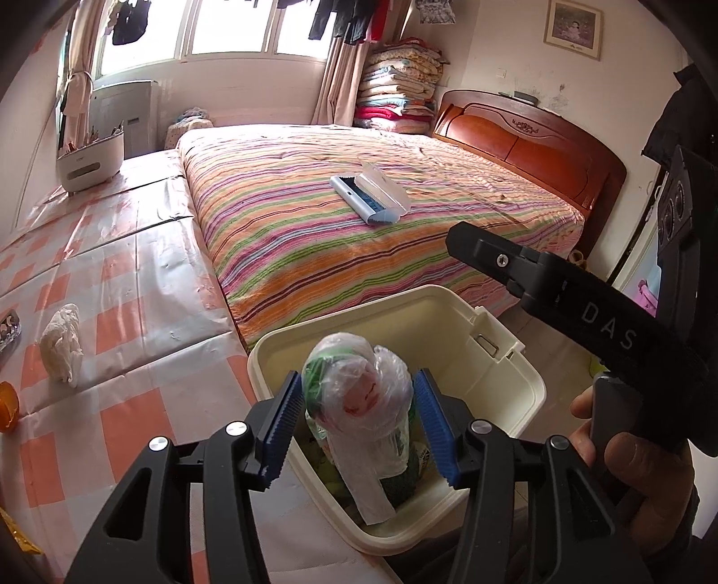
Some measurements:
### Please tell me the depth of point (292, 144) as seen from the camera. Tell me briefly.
The depth of point (292, 144) is 74 centimeters.

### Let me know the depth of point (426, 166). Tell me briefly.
Point (426, 166) sits 81 centimeters from the camera.

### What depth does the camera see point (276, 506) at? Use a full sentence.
The distance between the camera and point (276, 506) comes out to 12 centimeters.

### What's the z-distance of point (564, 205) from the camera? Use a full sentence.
Seen from the camera, point (564, 205) lies at a depth of 125 centimeters.

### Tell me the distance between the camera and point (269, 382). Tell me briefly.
Along the camera's viewing axis, point (269, 382) is 18 centimeters out.

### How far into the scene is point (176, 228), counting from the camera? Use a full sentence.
Relative to the camera, point (176, 228) sits at a depth of 30 centimeters.

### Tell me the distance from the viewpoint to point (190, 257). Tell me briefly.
The distance between the lens and point (190, 257) is 26 centimeters.

